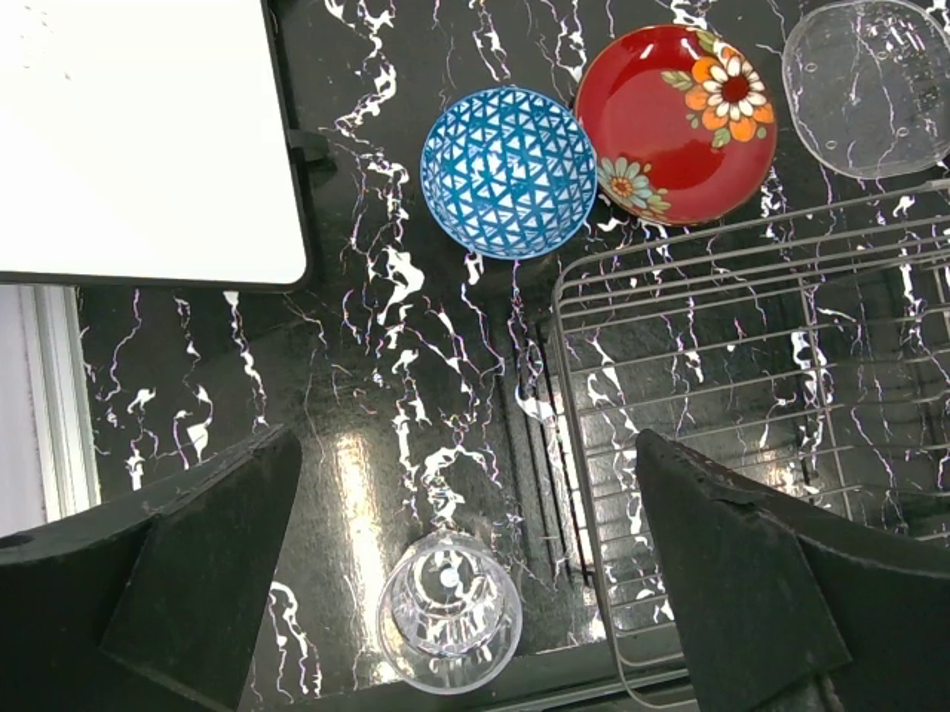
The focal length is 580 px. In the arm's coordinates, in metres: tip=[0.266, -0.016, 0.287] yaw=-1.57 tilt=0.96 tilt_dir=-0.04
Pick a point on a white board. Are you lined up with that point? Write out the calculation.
White board: pixel (146, 166)
Going straight down, the gripper lands at: (447, 423)
Offset right in the picture ≈ -0.174 m
Offset up in the picture ≈ 0.141 m
Picture right, in the arm's axes = (cos(yaw), sin(yaw)) = (cos(-1.57), sin(-1.57)) = (0.001, -1.000)
Picture up, in the arm's axes = (-sin(yaw), cos(yaw)) = (1.000, 0.001)
Move = offset right * picture right + offset up * picture up = -0.174 * (0.001, -1.000) + 0.141 * (1.000, 0.001) = (0.141, 0.174) m
Goal = tip + move = (0.266, -0.016) + (0.141, 0.174) = (0.407, 0.158) m
Length of the move = sqrt(0.141^2 + 0.174^2) = 0.224 m
Lined up (within 0.02 m)? 0.224 >= 0.02, so no
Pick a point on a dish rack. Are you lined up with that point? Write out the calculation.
Dish rack: pixel (777, 341)
Going straight down, the gripper lands at: (447, 423)
Offset right in the picture ≈ 0.253 m
Offset up in the picture ≈ 0.066 m
Picture right, in the arm's axes = (cos(yaw), sin(yaw)) = (cos(-1.57), sin(-1.57)) = (0.001, -1.000)
Picture up, in the arm's axes = (-sin(yaw), cos(yaw)) = (1.000, 0.001)
Move = offset right * picture right + offset up * picture up = 0.253 * (0.001, -1.000) + 0.066 * (1.000, 0.001) = (0.066, -0.253) m
Goal = tip + move = (0.266, -0.016) + (0.066, -0.253) = (0.332, -0.269) m
Length of the move = sqrt(0.066^2 + (-0.253)^2) = 0.261 m
Lined up (within 0.02 m)? 0.261 >= 0.02, so no
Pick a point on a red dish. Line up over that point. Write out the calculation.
Red dish: pixel (674, 111)
Going straight down, the gripper lands at: (447, 423)
Offset right in the picture ≈ 0.170 m
Offset up in the picture ≈ 0.243 m
Picture right, in the arm's axes = (cos(yaw), sin(yaw)) = (cos(-1.57), sin(-1.57)) = (0.001, -1.000)
Picture up, in the arm's axes = (-sin(yaw), cos(yaw)) = (1.000, 0.001)
Move = offset right * picture right + offset up * picture up = 0.170 * (0.001, -1.000) + 0.243 * (1.000, 0.001) = (0.243, -0.170) m
Goal = tip + move = (0.266, -0.016) + (0.243, -0.170) = (0.509, -0.186) m
Length of the move = sqrt(0.243^2 + (-0.170)^2) = 0.297 m
Lined up already (within 0.02 m)? 0.297 >= 0.02, so no
